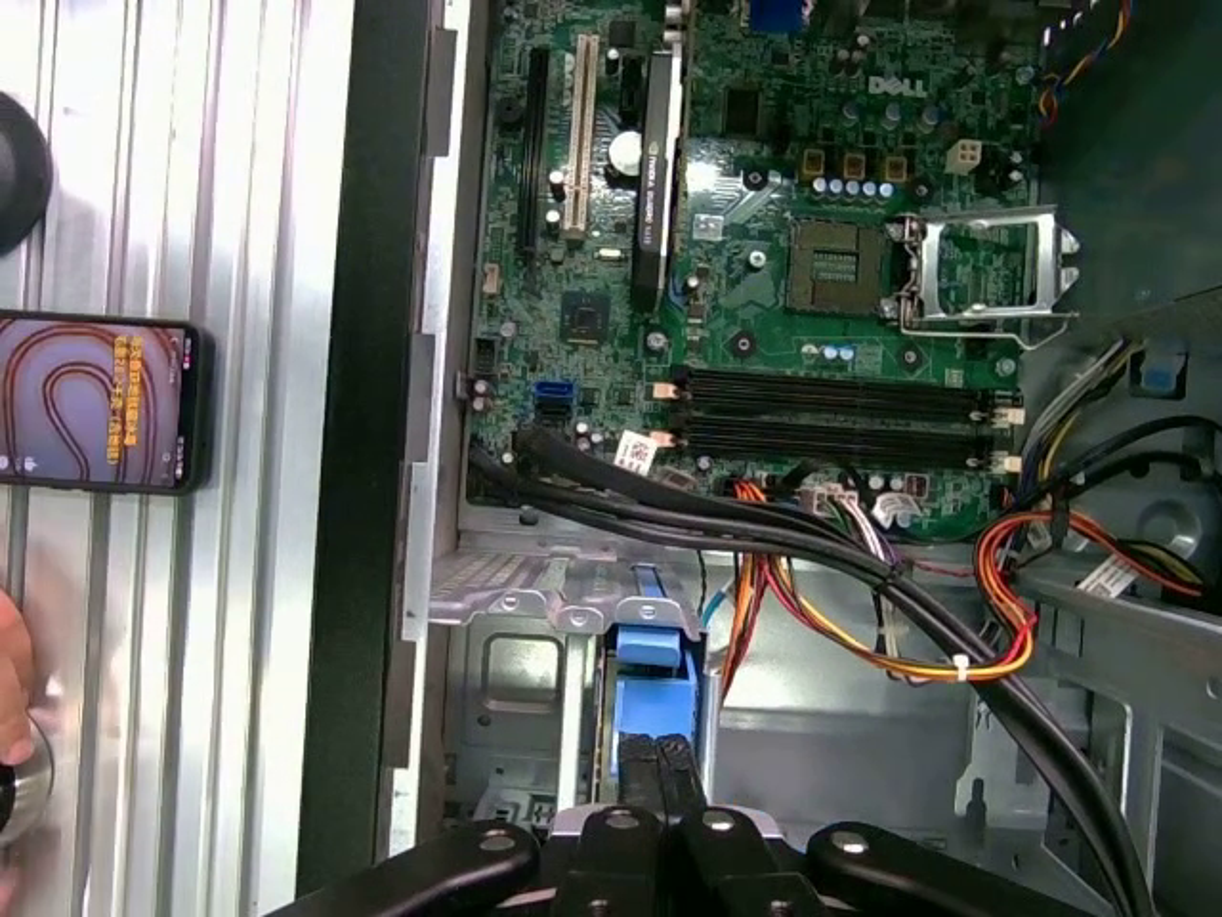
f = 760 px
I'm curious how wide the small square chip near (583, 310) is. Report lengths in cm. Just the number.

2.1

